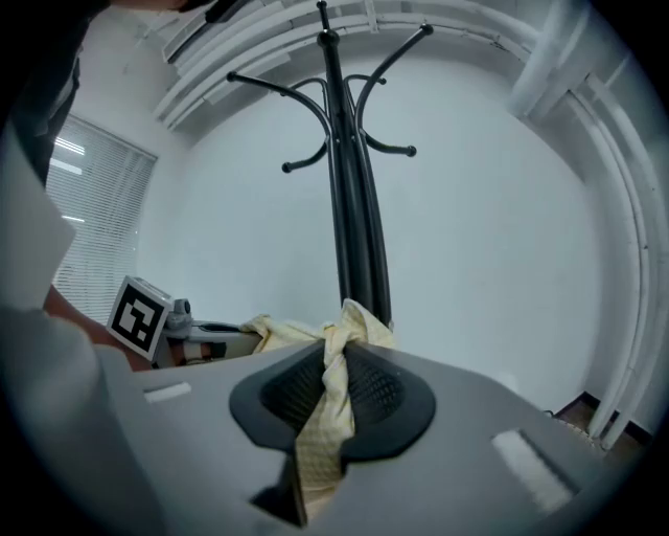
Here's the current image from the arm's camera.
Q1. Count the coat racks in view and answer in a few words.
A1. One coat rack

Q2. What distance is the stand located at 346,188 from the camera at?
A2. 0.165 m

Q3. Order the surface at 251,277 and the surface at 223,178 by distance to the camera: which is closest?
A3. the surface at 251,277

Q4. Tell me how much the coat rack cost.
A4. Can't tell from the photo

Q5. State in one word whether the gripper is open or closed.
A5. Closed

